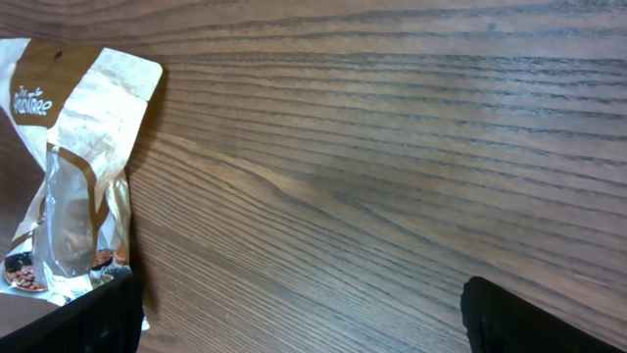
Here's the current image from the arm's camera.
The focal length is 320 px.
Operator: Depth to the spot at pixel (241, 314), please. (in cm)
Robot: The camera is 23.0 centimetres from the spot at pixel (241, 314).
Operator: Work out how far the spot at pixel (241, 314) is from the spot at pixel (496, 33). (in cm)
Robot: About 23.1 centimetres.
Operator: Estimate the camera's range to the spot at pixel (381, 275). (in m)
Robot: Looks like 0.185 metres.
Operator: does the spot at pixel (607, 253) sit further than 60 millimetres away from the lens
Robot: Yes
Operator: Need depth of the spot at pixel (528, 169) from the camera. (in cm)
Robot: Roughly 15.0 centimetres from the viewpoint.
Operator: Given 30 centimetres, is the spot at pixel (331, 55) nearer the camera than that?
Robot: Yes
